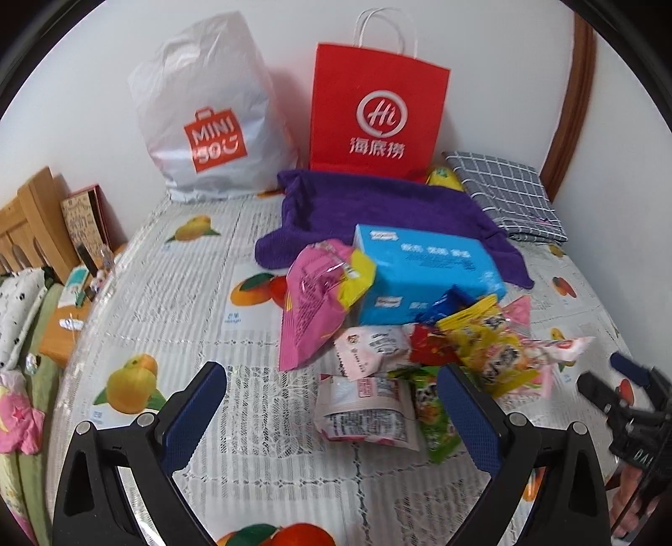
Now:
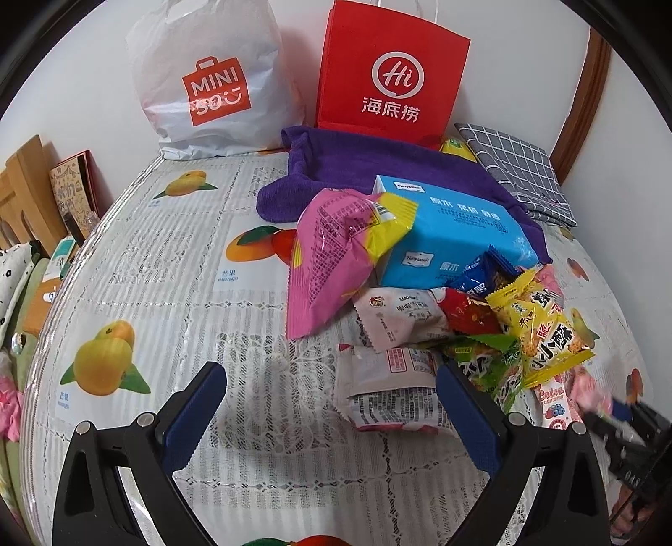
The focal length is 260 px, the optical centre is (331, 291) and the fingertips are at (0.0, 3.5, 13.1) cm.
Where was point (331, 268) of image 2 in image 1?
[312, 316]
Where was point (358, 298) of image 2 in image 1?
[337, 336]
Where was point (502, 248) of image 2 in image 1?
[467, 286]
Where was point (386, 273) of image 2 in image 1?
[362, 314]
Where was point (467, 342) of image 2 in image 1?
[422, 372]
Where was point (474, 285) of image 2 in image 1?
[441, 318]
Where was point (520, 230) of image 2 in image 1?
[491, 263]
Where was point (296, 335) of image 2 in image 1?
[287, 367]
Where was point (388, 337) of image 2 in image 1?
[359, 369]
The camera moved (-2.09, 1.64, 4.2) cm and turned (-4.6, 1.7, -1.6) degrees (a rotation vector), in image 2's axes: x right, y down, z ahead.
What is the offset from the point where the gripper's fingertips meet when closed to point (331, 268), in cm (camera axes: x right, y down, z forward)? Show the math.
Match in image 1: (312, 316)
Lens distortion: small
With the camera's turn undone = (312, 316) rotated by (4.6, -1.7, 1.6) degrees = (304, 294)
Disparity in x = 304 − 331 = -27 px
Pixels from centre = 304 − 331 = -27 px
Depth = (focal length × move right − pixels from centre × move ahead) ÷ disparity = (260 × (-2.09) − (-27) × 4.2) ÷ (-27) = (-543.4 − (-113.4)) ÷ (-27) = -430 ÷ (-27) = 15.9 cm
Right of the camera = (x − centre x) × depth ÷ focal length = (331 − 331) × 15.9 ÷ 260 = 0.0 cm
Down from the camera = (y − centre y) × depth ÷ focal length = (268 − 291) × 15.9 ÷ 260 = -1.4 cm
From the fingertips = (right, down, depth) − fingertips = (0.0, -1.4, 15.9) − (0.0, 3.5, 13.1) = (0.0, -4.9, 2.8) cm
If I closed now, would that point be between the fingertips? no
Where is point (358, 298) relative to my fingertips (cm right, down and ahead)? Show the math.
Match in image 1: (337, 336)
Lens distortion: small
With the camera's turn undone = (337, 336) rotated by (4.6, -1.7, 1.6) degrees = (328, 315)
Disparity in x = 328 − 358 = -30 px
Pixels from centre = 328 − 331 = -3 px
Depth = (focal length × move right − pixels from centre × move ahead) ÷ disparity = (260 × (-2.09) − (-3) × 4.2) ÷ (-30) = (-543.4 − (-12.6)) ÷ (-30) = -530.8 ÷ (-30) = 17.7 cm
Right of the camera = (x − centre x) × depth ÷ focal length = (358 − 331) × 17.7 ÷ 260 = 1.8 cm
Down from the camera = (y − centre y) × depth ÷ focal length = (298 − 291) × 17.7 ÷ 260 = 0.5 cm
From the fingertips = (right, down, depth) − fingertips = (1.8, 0.5, 17.7) − (0.0, 3.5, 13.1) = (1.8, -3.0, 4.6) cm
If I closed now, would that point be between the fingertips? no
